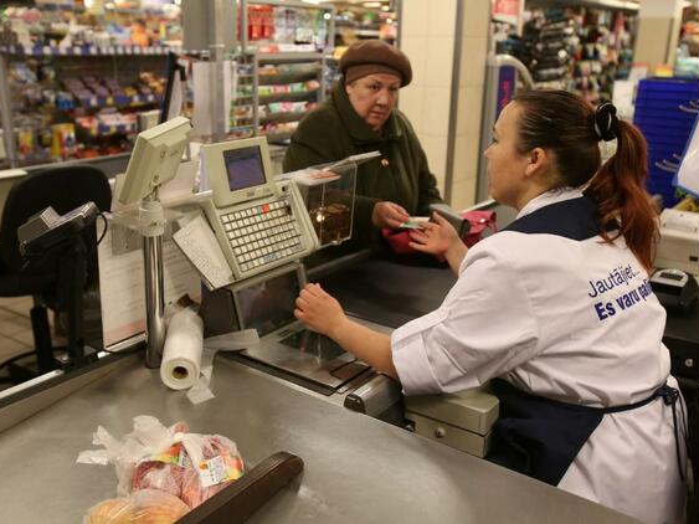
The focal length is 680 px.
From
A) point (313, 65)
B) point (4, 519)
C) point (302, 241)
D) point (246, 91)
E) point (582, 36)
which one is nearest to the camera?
point (4, 519)

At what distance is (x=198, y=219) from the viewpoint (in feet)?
5.15

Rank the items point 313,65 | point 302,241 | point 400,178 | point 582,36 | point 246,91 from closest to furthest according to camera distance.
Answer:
point 302,241 < point 400,178 < point 246,91 < point 313,65 < point 582,36

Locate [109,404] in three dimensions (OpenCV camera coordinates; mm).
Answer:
(-508, 301, 1446)

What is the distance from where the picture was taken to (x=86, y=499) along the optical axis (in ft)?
3.78

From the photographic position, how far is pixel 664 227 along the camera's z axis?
249cm

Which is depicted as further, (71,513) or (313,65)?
(313,65)

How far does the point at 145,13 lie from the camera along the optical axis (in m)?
5.59

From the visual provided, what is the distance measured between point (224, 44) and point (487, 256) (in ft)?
7.88

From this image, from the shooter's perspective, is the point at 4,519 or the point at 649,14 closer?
the point at 4,519

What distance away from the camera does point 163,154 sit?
4.55 feet

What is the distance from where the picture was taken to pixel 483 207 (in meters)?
2.99

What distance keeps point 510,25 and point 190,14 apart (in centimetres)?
313

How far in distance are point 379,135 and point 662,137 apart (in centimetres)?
169

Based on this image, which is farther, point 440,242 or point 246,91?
point 246,91

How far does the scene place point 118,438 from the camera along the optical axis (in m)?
1.32

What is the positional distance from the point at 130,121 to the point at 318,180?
4019mm

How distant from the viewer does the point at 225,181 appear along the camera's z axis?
1.61 metres

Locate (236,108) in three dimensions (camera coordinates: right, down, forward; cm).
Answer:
(-72, -97, 432)

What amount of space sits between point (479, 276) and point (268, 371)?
55 centimetres

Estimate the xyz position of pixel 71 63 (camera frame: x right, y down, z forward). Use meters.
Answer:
(-2.16, -1.54, 5.30)

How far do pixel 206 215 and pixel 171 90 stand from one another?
1737 mm

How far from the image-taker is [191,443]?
4.01 ft
